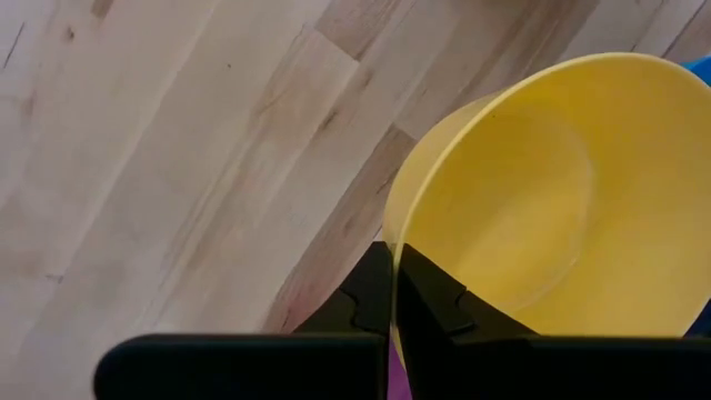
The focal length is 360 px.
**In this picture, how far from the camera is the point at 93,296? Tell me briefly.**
24.5 cm or so.

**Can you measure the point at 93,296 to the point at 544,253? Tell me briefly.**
Around 28.0 cm, point to point.

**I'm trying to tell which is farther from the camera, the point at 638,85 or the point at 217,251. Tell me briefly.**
Probably the point at 217,251.

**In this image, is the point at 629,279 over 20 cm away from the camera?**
No

